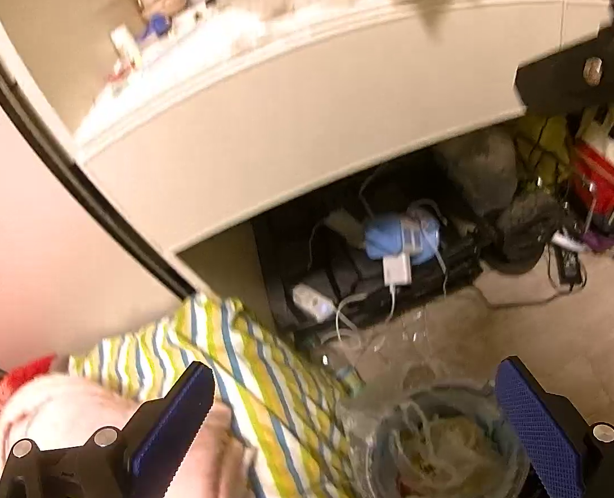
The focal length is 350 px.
**Question:** How far does the camera sit from pixel (x=475, y=244)?
Options: 101.8 centimetres | 71.5 centimetres | 144.8 centimetres
**Answer:** 71.5 centimetres

**Question:** What's farther from the viewpoint: pixel (x=289, y=371) or pixel (x=394, y=58)?
Options: pixel (x=289, y=371) | pixel (x=394, y=58)
**Answer:** pixel (x=289, y=371)

**Question:** Determine the distance from pixel (x=353, y=5) to pixel (x=84, y=321).
Options: 21.2 centimetres | 65.5 centimetres | 37.3 centimetres
**Answer:** 65.5 centimetres

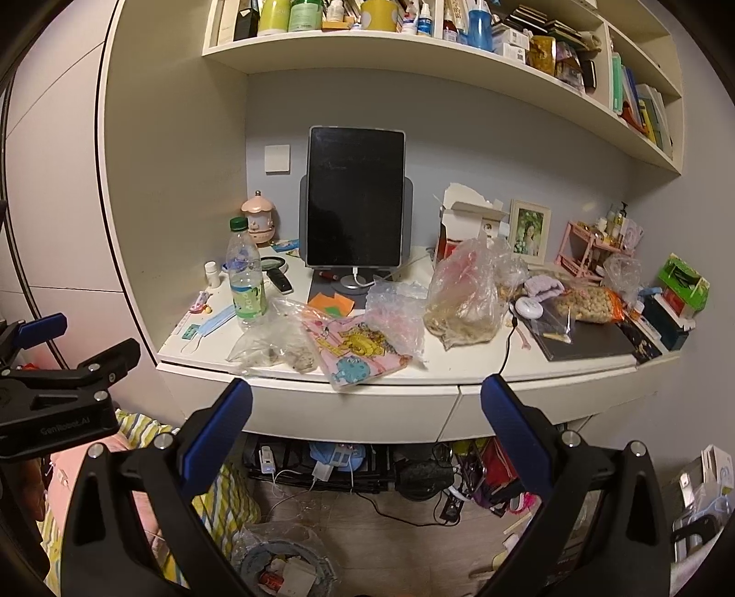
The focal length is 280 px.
**Question:** How far does the camera sit from pixel (x=323, y=529)?
Options: 78.3 centimetres | 17.4 centimetres | 36.9 centimetres
**Answer:** 78.3 centimetres

**Question:** What's farther from the viewpoint: pixel (x=174, y=481) or pixel (x=400, y=243)?
Options: pixel (x=400, y=243) | pixel (x=174, y=481)
**Answer:** pixel (x=400, y=243)

**Question:** Determine the distance from pixel (x=599, y=372) to pixel (x=400, y=243).
Options: 57.9 centimetres | 31.7 centimetres | 106.0 centimetres
**Answer:** 57.9 centimetres

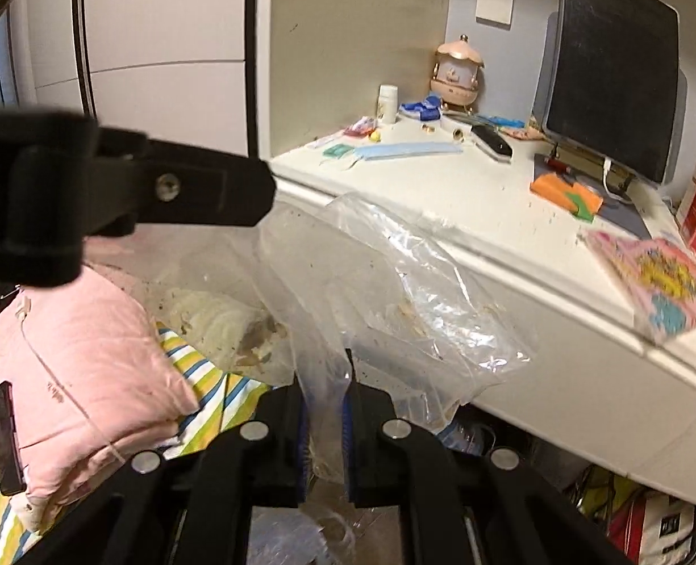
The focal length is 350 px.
**Question:** How far does the camera sit from pixel (x=361, y=0)?
Options: 141.8 centimetres | 57.7 centimetres | 90.4 centimetres | 36.8 centimetres
**Answer:** 36.8 centimetres

**Question:** What's farther from the viewpoint: pixel (x=572, y=312) or pixel (x=188, y=426)?
Options: pixel (x=188, y=426) | pixel (x=572, y=312)
**Answer:** pixel (x=188, y=426)

**Question:** Determine the distance from pixel (x=187, y=96) to pixel (x=106, y=71).
Options: 17.0 centimetres | 11.9 centimetres | 24.2 centimetres | 34.5 centimetres
**Answer:** 34.5 centimetres

